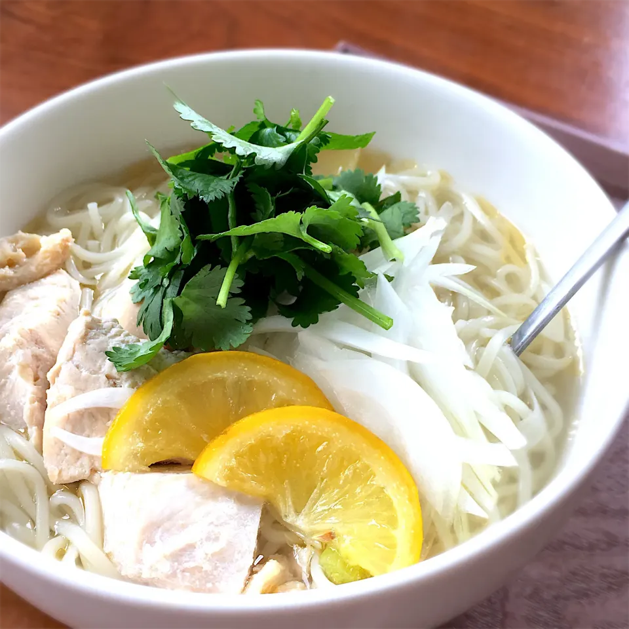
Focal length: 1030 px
Measure the width of the green herb garnish from the image.
A. 8.8 cm
B. 15.8 cm
A
How long is the yellow lemon wedge seen at (324, 483) physically?
A. 3.2 cm
B. 5.2 cm
B
How far from the camera would you say the sliced white onion seen at (396, 420) is?
A. 11.6 cm
B. 25.4 cm
B
Can you tell how far the yellow lemon wedge seen at (324, 483) is from the camera?
A. 12.4 cm
B. 24.0 cm
C. 90.1 cm
D. 46.5 cm
B
